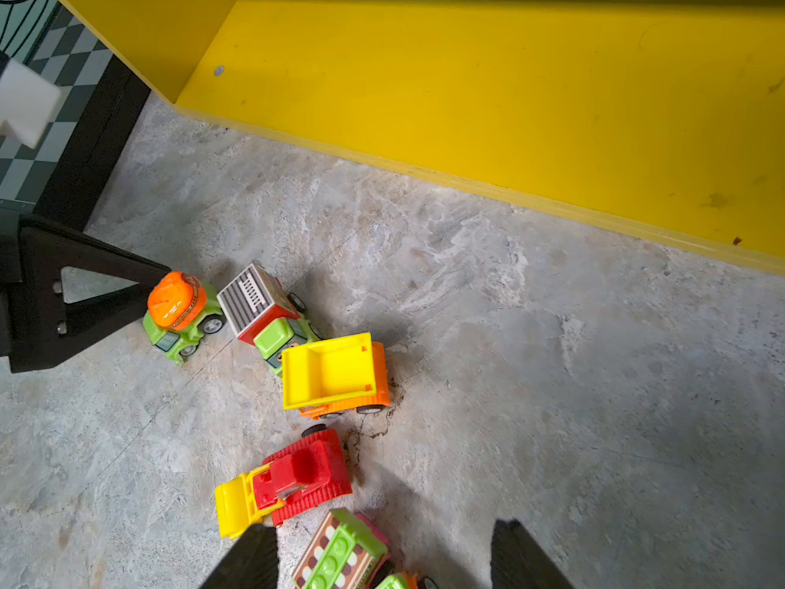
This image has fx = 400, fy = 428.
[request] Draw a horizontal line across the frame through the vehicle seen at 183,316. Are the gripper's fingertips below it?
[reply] yes
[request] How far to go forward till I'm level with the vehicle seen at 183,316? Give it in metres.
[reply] 0.138 metres
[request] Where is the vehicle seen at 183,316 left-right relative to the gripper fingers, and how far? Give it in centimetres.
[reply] 11.0 centimetres left
